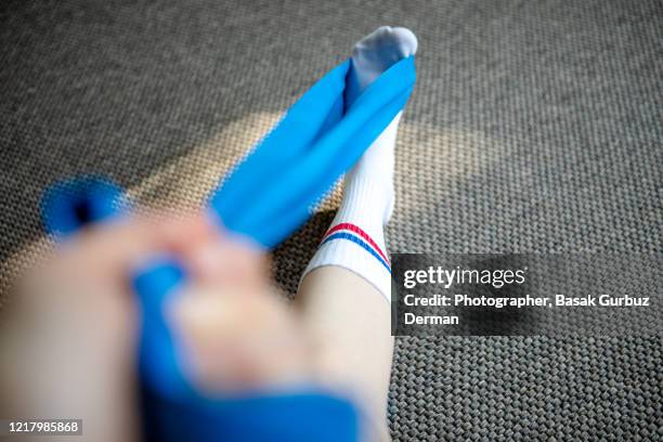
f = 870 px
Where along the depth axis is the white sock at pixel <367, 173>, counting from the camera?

The depth is 1.120 m.

